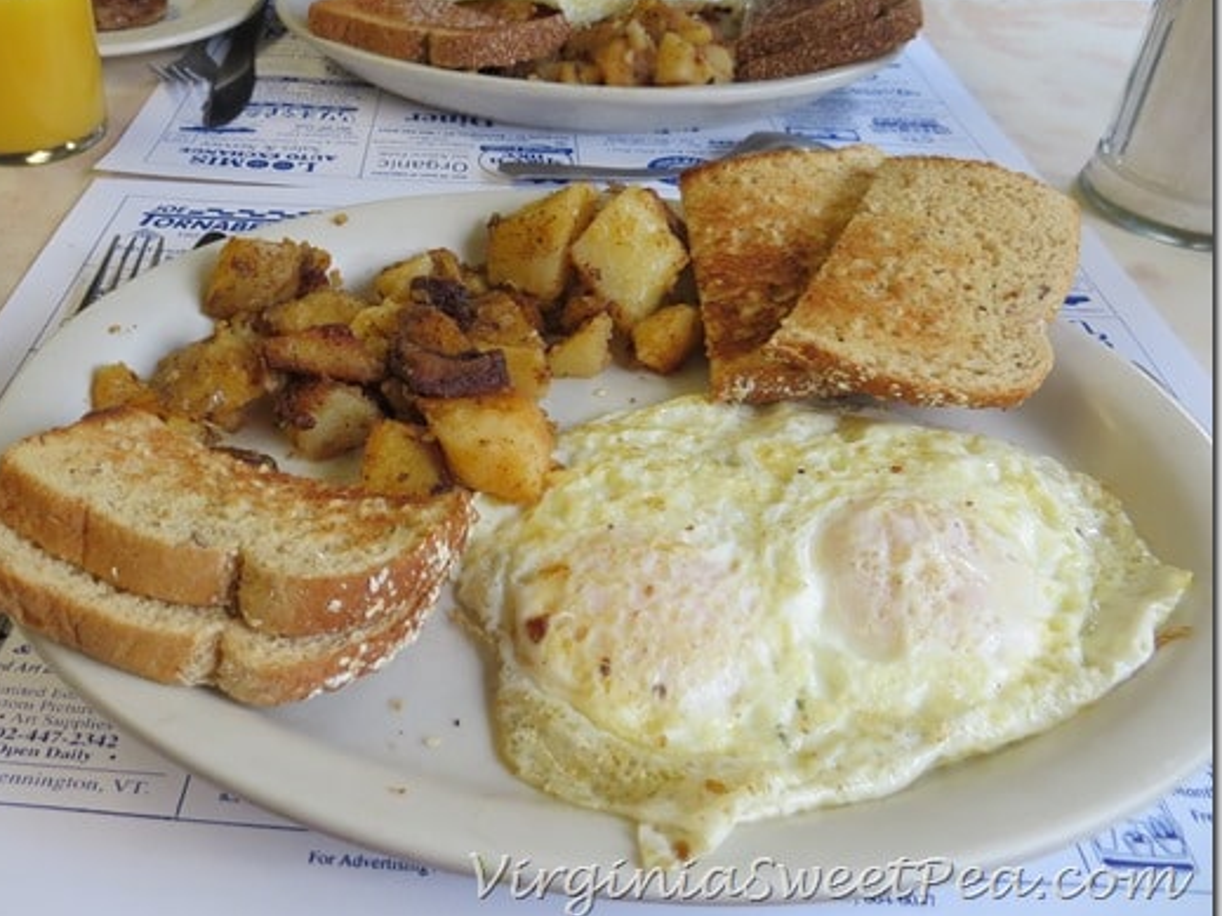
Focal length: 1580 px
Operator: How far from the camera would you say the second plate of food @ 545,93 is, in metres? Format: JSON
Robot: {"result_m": 0.613}
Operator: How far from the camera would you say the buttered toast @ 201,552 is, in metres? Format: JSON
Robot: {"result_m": 0.354}
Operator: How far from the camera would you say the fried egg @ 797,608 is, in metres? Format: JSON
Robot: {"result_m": 0.367}
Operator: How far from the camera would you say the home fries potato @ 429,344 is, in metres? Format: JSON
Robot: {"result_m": 0.440}
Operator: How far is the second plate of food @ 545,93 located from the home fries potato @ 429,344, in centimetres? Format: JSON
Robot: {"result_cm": 20.4}
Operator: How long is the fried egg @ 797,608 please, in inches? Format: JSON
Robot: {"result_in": 6.4}
